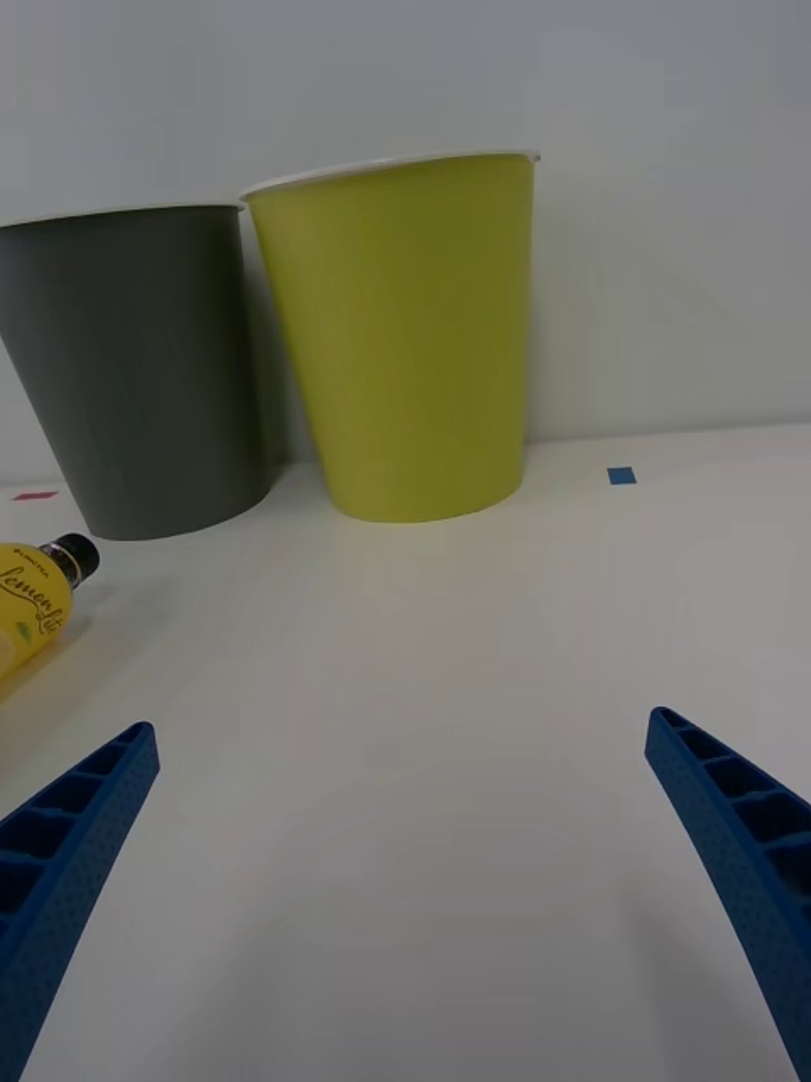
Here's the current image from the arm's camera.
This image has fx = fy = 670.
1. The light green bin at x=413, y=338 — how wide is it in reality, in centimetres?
17.3 centimetres
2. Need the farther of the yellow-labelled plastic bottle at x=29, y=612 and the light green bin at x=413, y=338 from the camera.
The light green bin
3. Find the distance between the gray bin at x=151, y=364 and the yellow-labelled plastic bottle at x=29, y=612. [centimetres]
20.3 centimetres
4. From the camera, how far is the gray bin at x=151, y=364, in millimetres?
465 millimetres
